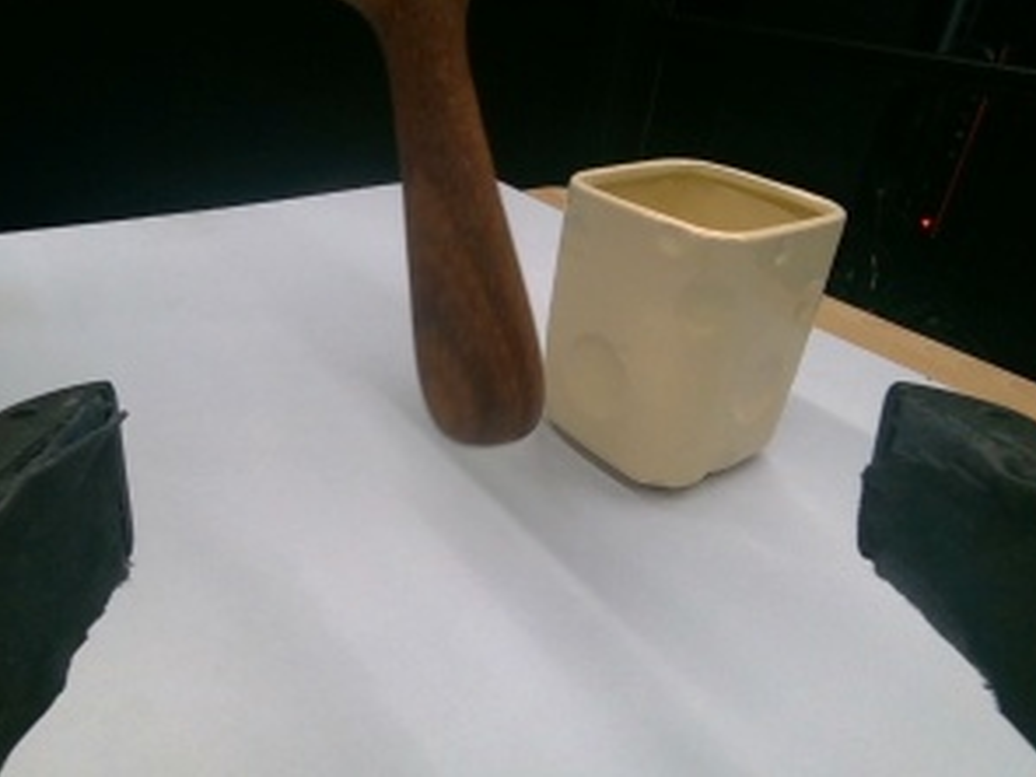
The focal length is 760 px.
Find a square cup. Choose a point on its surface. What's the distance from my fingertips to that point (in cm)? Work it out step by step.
Where the fingertips would meet: at (489, 400), depth: about 11.2 cm
Square cup: at (687, 313), depth: about 25.7 cm
Ahead = object depth - fingertip depth = 25.7 - 11.2 = 14.5 cm
Right of the fingertips: about 7.9 cm
Down from the fingertips: about -2.1 cm
Straight-line distance = sqrt(ahead^2 + right^2 + down^2) = sqrt(14.5^2 + 7.9^2 + (-2.1)^2) = 16.6 cm
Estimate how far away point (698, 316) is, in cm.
25.7
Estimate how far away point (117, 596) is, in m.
0.240
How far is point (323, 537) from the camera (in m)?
0.270
